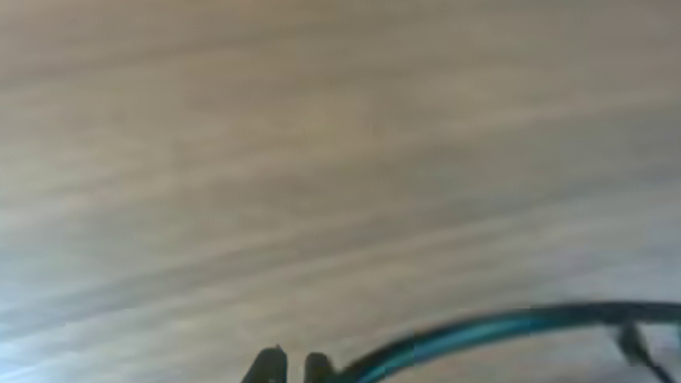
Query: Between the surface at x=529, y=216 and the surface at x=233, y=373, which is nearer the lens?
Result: The surface at x=233, y=373.
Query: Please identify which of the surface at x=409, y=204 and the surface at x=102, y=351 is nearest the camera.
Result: The surface at x=102, y=351.
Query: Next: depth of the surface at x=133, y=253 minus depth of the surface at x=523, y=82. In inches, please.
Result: -3.0 inches.
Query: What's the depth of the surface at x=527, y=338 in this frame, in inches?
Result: 12.0 inches.
